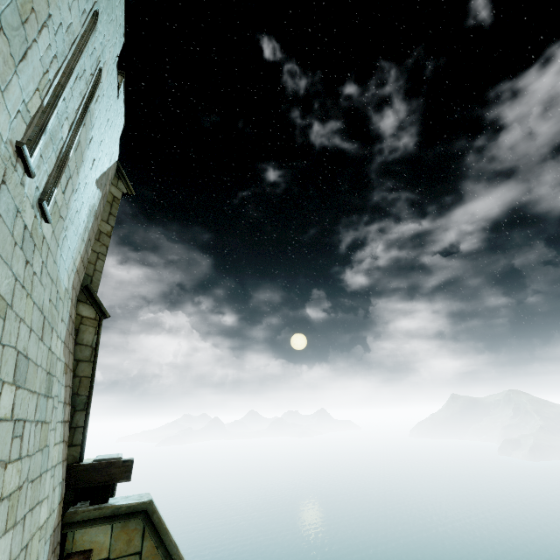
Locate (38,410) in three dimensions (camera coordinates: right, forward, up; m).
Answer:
(-3.42, 3.95, -1.85)

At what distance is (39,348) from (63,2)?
4551mm

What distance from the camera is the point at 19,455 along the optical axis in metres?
3.29

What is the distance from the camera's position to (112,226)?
8.43m

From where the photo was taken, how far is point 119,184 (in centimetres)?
902

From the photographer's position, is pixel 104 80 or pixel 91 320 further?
pixel 91 320

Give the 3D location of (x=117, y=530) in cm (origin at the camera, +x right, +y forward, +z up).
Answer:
(-344, 593, -531)

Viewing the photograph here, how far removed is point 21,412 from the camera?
3.32 meters

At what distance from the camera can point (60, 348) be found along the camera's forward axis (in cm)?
534

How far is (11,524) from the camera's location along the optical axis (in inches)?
120

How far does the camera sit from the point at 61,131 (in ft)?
13.8

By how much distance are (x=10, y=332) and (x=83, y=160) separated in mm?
3997

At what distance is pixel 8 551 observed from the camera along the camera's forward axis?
9.75 ft

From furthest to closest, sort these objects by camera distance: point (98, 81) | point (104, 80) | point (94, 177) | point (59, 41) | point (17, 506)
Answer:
point (94, 177) → point (104, 80) → point (98, 81) → point (59, 41) → point (17, 506)

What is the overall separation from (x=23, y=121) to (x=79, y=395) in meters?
5.97

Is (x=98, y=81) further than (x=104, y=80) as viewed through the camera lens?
No

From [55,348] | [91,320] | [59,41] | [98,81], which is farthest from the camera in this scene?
[91,320]

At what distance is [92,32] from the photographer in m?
4.68

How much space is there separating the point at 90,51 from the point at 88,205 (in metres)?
3.01

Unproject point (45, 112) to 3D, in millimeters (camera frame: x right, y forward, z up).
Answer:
(-3066, 3668, 2195)

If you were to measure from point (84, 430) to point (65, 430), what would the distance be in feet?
2.59

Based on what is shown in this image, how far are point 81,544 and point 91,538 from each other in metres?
0.16

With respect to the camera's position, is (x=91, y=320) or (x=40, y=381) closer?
(x=40, y=381)
